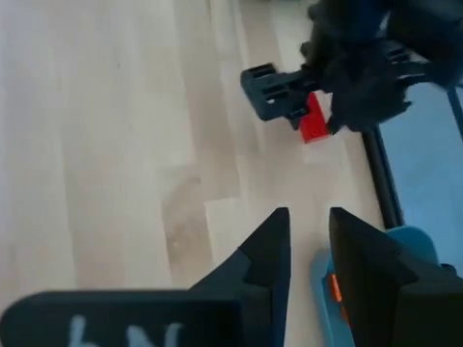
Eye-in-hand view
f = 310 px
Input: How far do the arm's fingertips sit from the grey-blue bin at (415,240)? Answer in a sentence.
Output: The grey-blue bin at (415,240) sits 12.6 in from the gripper's fingertips.
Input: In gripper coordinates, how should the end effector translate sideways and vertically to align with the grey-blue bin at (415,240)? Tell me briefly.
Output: It's 6.3 in right and 6.0 in down.
